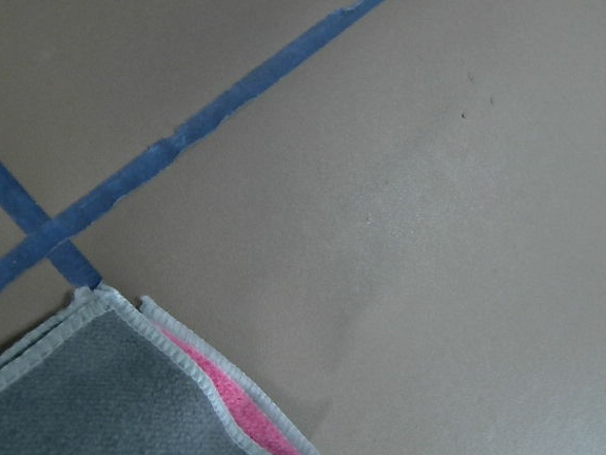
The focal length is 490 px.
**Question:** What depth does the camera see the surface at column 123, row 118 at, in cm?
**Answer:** Approx. 19.6 centimeters

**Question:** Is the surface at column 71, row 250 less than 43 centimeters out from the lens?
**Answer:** Yes

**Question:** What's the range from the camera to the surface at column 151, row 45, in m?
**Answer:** Approx. 0.203 meters

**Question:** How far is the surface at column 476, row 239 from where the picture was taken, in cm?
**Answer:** Approx. 25.6 centimeters

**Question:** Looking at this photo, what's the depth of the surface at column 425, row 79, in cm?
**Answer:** Approx. 25.2 centimeters

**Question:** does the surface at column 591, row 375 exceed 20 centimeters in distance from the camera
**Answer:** Yes

